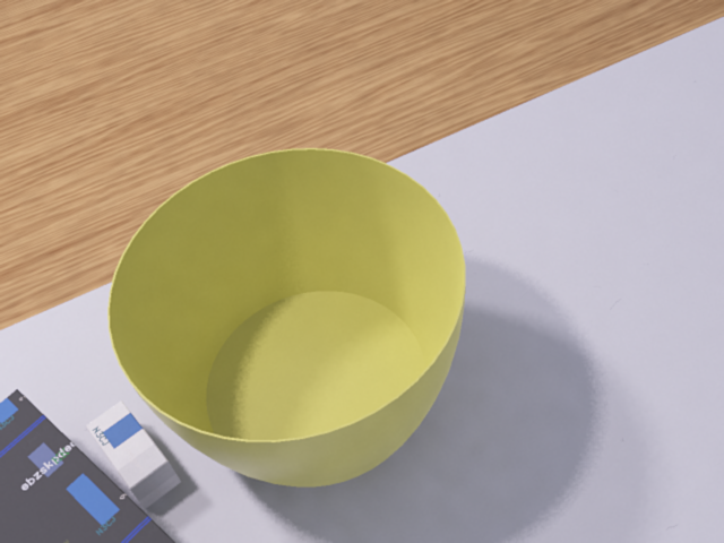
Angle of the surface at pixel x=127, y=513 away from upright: 90 deg
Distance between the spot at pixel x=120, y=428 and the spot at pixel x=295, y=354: 134 mm
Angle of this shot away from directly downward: 38 deg
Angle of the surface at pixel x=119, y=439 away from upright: 90 deg
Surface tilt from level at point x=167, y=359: 73 deg
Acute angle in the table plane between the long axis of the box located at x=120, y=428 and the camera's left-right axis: 51 deg
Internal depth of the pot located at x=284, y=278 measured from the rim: 123 mm
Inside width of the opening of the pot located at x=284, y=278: 216 mm
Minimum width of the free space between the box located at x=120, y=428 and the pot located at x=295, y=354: 22 mm
